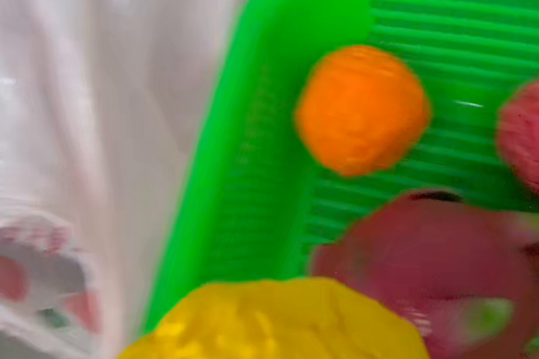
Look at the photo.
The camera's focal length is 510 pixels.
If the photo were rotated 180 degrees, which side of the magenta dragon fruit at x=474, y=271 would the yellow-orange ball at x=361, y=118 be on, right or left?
right
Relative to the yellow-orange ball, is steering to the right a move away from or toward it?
toward
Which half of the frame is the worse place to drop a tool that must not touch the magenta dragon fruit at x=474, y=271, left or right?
right
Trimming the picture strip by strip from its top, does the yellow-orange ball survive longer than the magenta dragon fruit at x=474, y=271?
no
